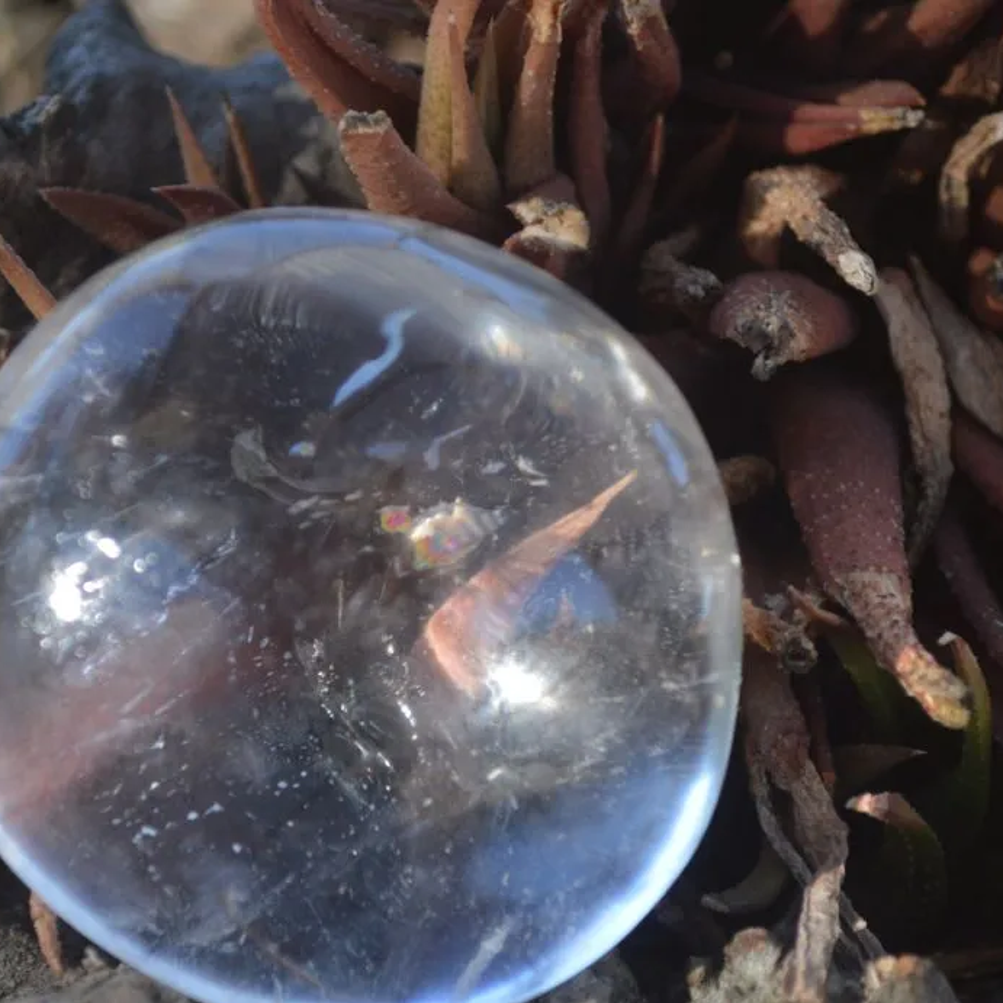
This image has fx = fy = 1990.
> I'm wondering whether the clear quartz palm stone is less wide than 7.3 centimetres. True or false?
True
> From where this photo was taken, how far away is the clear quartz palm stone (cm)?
About 11.4 centimetres
